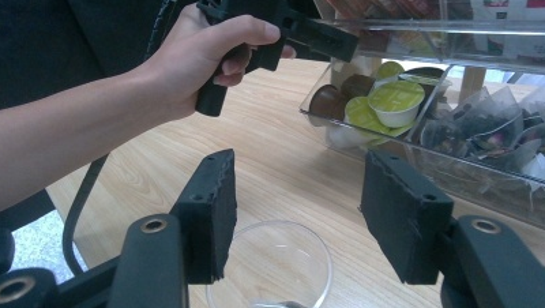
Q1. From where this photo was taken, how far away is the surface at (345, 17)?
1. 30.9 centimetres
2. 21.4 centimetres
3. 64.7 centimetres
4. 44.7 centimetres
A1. 1

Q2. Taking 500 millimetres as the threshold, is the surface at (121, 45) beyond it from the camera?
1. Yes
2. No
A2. 1

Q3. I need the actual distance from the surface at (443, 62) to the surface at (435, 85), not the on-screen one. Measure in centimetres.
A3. 2.5 centimetres.

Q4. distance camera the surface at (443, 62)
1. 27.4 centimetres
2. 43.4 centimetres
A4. 1

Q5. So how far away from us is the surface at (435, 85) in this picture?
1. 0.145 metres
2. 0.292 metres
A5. 2

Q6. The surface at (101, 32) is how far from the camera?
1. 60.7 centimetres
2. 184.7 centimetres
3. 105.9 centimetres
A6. 3

